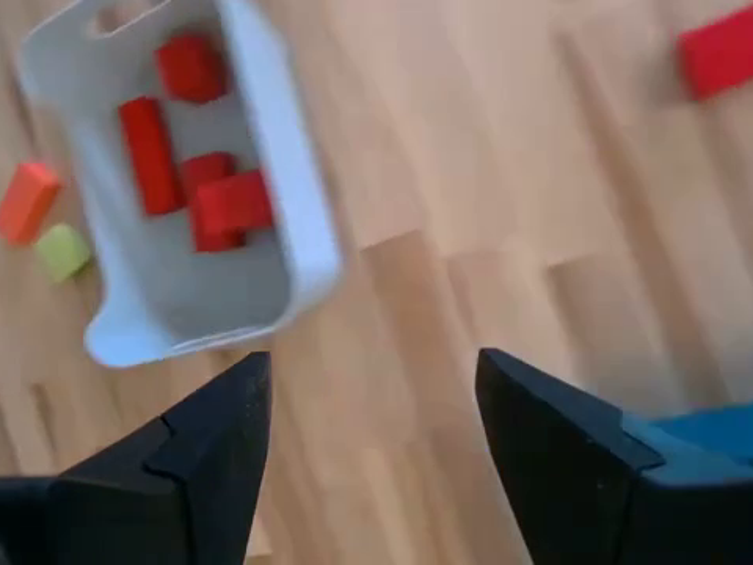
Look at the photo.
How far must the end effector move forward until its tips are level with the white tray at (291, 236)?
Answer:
6.0 in more.
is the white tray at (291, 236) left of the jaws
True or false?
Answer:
true
